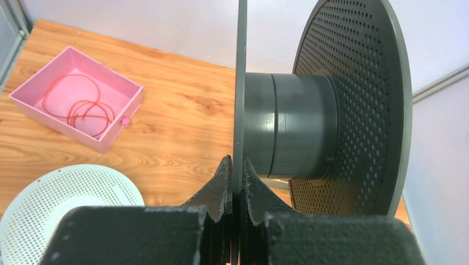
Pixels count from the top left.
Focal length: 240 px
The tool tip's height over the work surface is 40.5 centimeters.
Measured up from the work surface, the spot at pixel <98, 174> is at 6.7 centimeters.
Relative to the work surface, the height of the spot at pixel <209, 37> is 8.9 centimeters.
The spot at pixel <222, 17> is 15.8 centimeters above the work surface.
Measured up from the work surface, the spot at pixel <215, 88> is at 0.0 centimeters.
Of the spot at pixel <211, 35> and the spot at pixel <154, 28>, the spot at pixel <154, 28> is lower.
